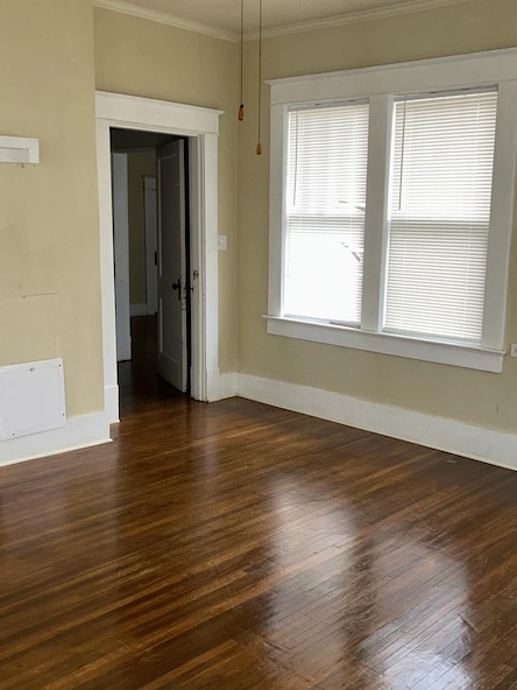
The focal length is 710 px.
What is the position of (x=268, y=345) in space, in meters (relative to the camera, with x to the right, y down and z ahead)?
(0.09, 0.01, 6.07)

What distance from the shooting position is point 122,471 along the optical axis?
4458 mm

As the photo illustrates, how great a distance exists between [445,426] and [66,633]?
9.87 ft

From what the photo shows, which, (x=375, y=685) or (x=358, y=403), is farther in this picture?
(x=358, y=403)

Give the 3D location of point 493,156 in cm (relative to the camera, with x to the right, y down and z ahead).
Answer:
(149, -119, 446)

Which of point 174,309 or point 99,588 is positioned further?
point 174,309

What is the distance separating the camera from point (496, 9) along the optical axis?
4376 mm

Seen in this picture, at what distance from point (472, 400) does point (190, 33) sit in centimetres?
349

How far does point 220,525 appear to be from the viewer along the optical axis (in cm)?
369

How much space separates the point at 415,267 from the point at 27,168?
263 cm

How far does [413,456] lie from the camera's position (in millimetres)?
4797

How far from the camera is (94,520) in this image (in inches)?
147

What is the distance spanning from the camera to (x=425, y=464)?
464cm

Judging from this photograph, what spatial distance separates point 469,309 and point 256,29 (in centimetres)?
281

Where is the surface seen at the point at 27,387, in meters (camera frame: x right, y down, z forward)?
(-1.45, 0.27, 4.54)

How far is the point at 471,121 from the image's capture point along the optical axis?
4.57 metres

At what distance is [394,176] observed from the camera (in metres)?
5.01

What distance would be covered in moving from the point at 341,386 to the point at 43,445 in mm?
2247

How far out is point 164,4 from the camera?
4985mm

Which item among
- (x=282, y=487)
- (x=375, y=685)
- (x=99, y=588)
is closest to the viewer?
(x=375, y=685)

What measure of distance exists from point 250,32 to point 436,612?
4621 millimetres

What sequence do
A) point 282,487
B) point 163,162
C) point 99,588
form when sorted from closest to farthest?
point 99,588 < point 282,487 < point 163,162

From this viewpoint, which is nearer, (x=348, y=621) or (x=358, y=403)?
(x=348, y=621)
